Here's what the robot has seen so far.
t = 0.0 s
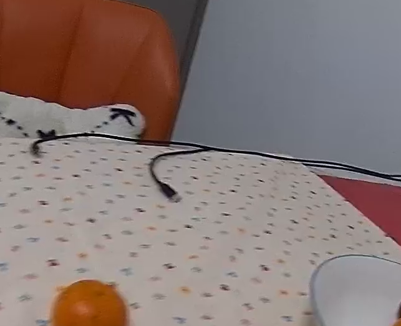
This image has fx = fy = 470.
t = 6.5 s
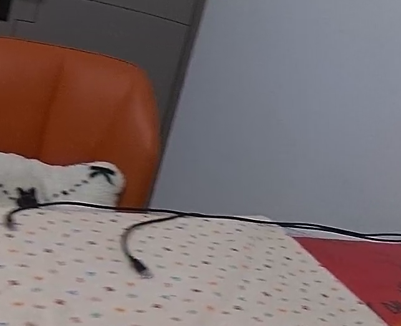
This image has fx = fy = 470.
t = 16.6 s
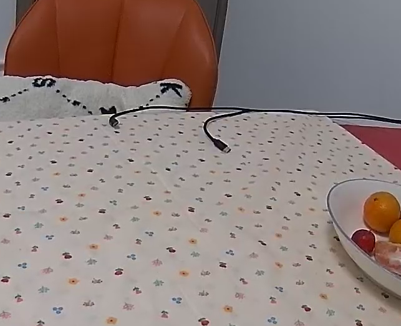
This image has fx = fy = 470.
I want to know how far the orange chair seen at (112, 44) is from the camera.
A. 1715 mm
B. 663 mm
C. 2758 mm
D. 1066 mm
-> D
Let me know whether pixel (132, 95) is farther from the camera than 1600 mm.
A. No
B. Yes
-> A
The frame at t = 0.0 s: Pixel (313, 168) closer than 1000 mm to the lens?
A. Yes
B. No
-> A
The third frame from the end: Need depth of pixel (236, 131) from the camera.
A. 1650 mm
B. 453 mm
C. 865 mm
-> A
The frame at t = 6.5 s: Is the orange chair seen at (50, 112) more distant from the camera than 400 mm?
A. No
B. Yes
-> B
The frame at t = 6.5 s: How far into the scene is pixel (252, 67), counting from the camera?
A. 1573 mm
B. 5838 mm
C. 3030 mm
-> A
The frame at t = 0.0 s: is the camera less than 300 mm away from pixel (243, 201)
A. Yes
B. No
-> B
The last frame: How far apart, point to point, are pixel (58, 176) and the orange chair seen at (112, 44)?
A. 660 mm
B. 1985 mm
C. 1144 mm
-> A
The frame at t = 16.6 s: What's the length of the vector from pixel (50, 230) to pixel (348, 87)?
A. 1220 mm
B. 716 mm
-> A
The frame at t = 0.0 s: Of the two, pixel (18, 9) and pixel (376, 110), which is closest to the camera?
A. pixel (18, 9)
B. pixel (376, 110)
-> A
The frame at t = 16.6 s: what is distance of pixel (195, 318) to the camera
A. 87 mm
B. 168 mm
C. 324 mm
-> C
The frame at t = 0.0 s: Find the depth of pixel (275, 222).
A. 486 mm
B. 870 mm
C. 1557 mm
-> A
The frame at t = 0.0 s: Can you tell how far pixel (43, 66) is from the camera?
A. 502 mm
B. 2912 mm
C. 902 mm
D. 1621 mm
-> C
